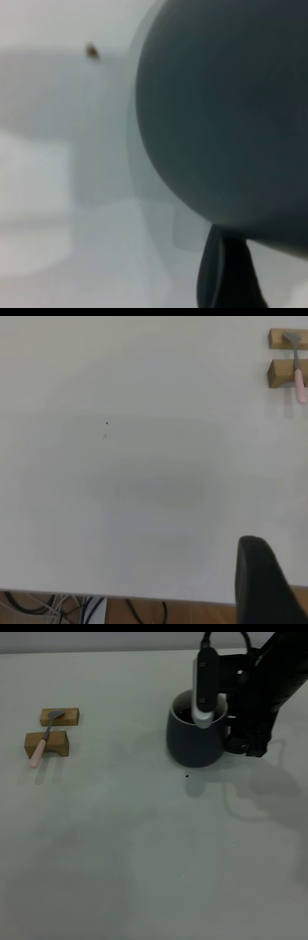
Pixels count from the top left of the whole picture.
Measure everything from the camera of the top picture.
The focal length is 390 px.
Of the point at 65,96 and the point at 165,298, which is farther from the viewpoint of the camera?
the point at 165,298

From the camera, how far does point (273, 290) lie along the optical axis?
0.639ft

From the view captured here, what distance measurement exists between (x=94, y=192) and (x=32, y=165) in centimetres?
2.6

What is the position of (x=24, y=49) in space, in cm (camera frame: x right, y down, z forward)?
(-4.7, -3.8, 14.5)

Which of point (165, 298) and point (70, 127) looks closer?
point (70, 127)

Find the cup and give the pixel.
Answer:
(235, 115)

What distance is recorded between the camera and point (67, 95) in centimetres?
15.0

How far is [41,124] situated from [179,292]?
0.095m

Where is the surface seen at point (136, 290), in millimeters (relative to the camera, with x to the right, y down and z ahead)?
(-8, 59, 169)

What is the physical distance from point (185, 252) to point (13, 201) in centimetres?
7.5

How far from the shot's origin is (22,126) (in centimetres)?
14.6

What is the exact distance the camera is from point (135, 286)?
0.168 meters

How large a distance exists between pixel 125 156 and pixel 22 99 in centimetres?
4.4

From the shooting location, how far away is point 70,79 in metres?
0.149

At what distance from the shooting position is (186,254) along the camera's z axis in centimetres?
17.3

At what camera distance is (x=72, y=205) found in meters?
0.156

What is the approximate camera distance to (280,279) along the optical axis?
0.196m

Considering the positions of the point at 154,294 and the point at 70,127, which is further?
the point at 154,294
